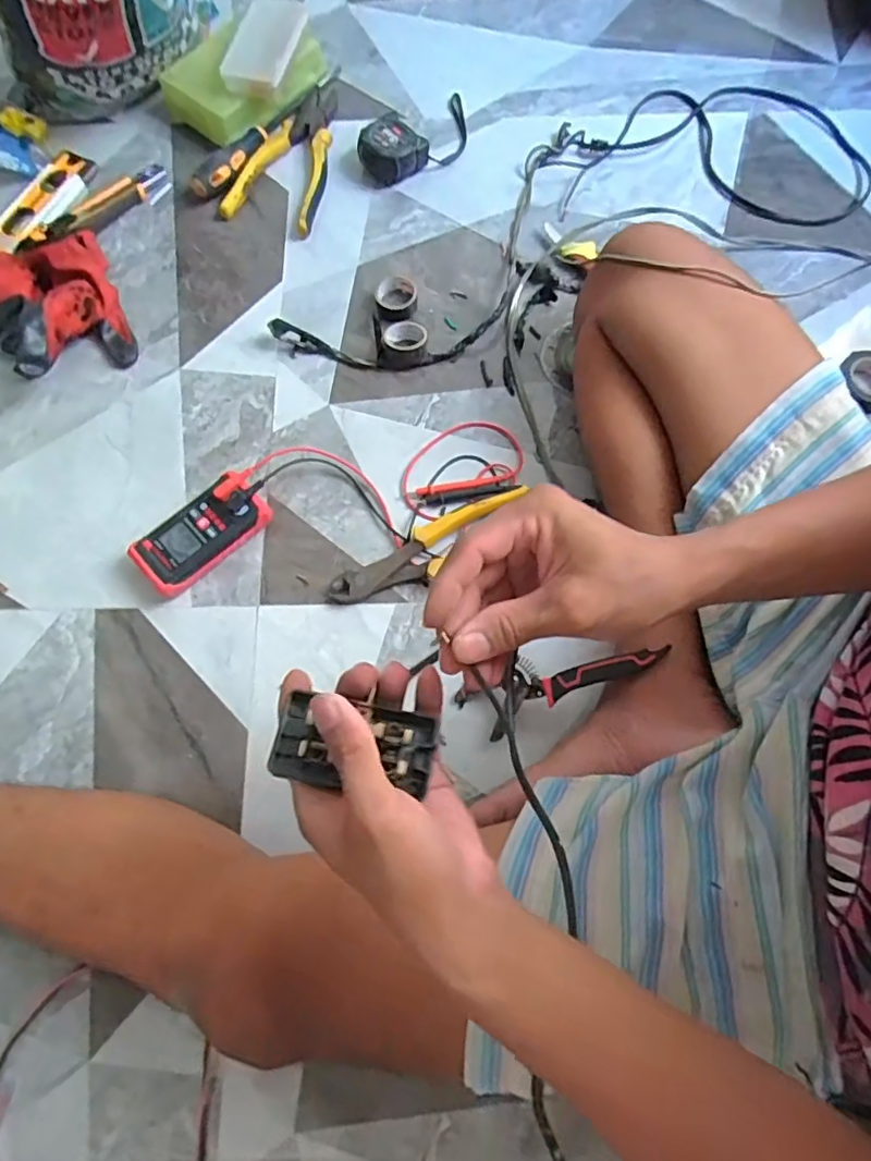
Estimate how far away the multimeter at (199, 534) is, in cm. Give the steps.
Opposite edges: (143, 573), (262, 482)
True span parallel to the image plane ≈ 13.7 cm
Span in pixels = √((262 − 143)² + (573 − 482)²) = 150 px
Focal length ≈ 610 px
Depth = focal length × true span / span in pixels = 610 × 13.7 / 150 = 55.7 cm
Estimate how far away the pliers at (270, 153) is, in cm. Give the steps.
Opposite edges: (332, 84), (297, 232)
True span parallel to the image plane ≈ 17.4 cm
Span in pixels = √((332 − 297)² + (232 − 84)²) = 152 px
Depth = focal length × true span / span in pixels = 610 × 17.4 / 152 = 69.8 cm
